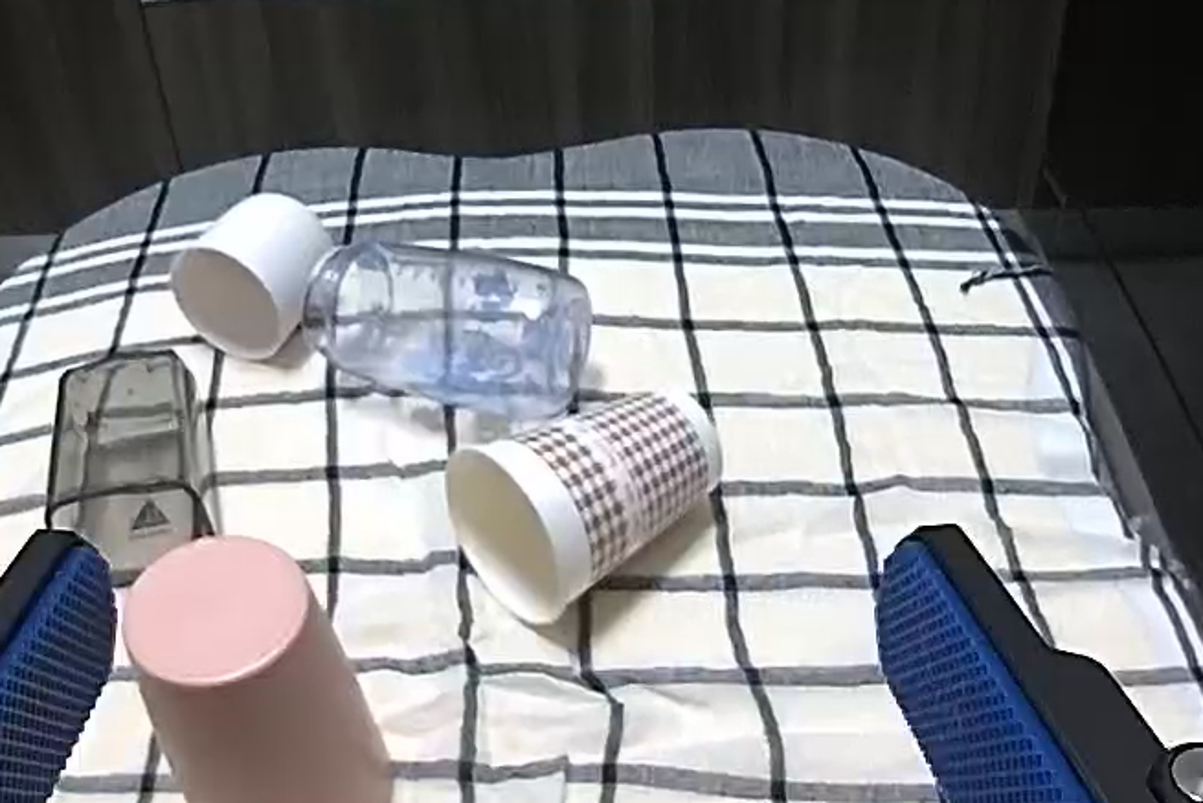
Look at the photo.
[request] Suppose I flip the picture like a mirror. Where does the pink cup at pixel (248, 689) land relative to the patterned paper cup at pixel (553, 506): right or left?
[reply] right
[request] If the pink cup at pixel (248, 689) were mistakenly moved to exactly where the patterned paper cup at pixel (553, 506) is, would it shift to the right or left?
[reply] right
